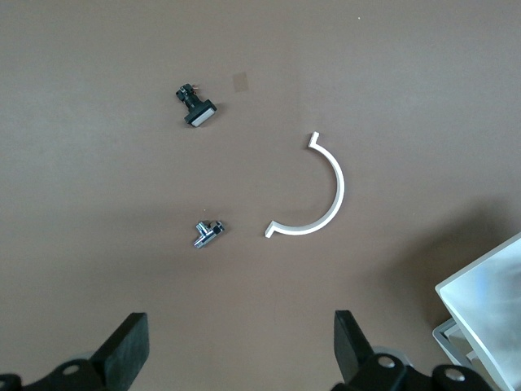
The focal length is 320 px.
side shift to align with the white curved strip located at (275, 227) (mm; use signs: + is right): 31
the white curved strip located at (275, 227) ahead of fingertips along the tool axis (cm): 37
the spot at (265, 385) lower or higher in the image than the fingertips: lower
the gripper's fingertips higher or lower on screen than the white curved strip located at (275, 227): lower
